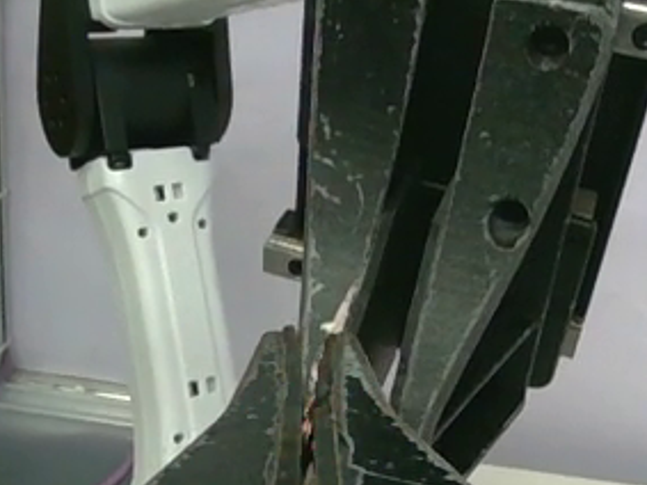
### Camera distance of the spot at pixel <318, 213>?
about 187 millimeters

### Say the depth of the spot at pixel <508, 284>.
about 190 millimeters

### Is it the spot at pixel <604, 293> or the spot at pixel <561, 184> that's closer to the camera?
the spot at pixel <561, 184>

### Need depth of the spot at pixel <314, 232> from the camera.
about 187 millimeters

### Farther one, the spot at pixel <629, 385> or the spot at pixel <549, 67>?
the spot at pixel <629, 385>

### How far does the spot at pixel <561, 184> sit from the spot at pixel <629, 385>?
about 700 millimeters

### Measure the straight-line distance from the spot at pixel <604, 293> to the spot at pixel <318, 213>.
about 671 millimeters

